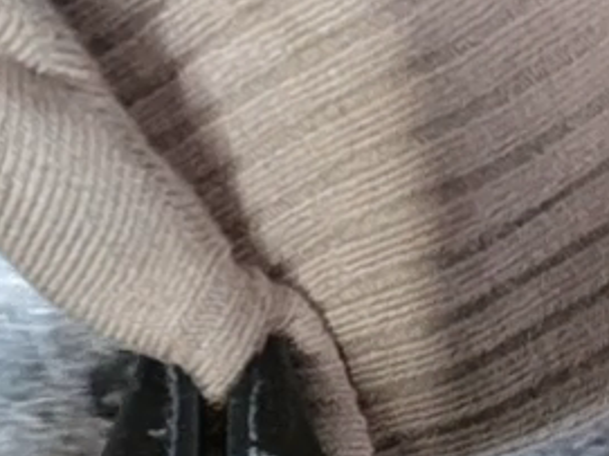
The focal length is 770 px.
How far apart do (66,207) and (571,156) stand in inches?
2.18

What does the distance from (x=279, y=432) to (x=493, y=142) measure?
0.040 metres

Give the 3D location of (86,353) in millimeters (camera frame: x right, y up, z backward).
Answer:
(-28, -17, -98)

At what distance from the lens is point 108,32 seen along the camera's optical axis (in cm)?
7.9

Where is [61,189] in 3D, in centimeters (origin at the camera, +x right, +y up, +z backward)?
(-2.1, 0.3, -6.5)

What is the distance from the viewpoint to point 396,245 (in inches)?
3.35

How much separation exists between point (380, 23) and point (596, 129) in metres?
0.028

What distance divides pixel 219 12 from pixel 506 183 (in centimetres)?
3.7

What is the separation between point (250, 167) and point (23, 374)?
45mm

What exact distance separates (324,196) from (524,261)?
0.025 meters

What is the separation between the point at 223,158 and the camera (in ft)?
0.269

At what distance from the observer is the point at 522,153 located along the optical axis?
0.277 ft

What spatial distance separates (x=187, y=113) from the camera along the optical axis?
8.1 centimetres

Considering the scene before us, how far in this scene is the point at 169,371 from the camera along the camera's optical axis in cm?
7.2

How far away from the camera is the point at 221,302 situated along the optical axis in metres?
0.075

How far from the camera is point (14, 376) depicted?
0.098 m

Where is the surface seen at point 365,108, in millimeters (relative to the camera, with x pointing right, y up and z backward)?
(7, 13, -82)

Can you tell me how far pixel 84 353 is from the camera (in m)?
0.098
